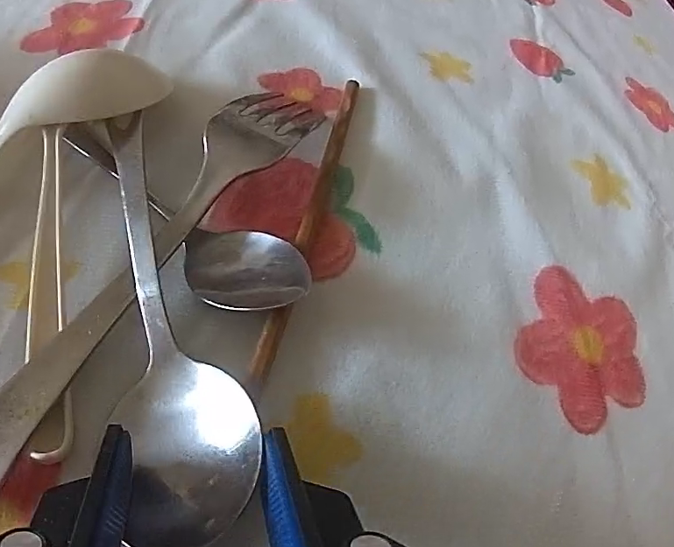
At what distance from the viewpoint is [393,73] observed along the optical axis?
0.220 meters

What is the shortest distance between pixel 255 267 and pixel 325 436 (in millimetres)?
49

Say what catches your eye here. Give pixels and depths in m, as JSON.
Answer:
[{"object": "big spoon", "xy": [190, 466], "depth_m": 0.113}, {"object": "ladle", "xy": [79, 89], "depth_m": 0.154}, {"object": "flat metal handle", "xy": [41, 388], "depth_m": 0.118}, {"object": "brown chopstick", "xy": [304, 239], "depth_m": 0.163}, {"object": "smaller spoon", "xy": [247, 269], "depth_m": 0.146}, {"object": "fork", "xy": [243, 134], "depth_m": 0.161}]

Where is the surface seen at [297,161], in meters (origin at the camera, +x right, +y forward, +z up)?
(-0.012, 0.182, 0.038)

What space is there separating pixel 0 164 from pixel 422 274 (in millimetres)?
148

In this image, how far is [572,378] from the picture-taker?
6.18 inches

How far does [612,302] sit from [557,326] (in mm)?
30

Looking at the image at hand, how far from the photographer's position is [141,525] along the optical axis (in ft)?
0.344

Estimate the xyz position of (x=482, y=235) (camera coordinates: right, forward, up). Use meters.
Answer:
(0.050, 0.179, 0.013)

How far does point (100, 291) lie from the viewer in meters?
0.143

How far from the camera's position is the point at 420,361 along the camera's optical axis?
0.150 metres

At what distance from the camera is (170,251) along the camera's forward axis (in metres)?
0.149

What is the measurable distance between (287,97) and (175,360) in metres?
0.115

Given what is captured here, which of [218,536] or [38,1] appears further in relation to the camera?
[38,1]

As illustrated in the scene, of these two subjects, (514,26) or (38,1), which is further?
(514,26)

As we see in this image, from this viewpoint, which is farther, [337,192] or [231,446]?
[337,192]

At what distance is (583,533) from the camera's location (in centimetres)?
13.2

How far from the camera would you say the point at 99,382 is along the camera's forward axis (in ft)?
0.421
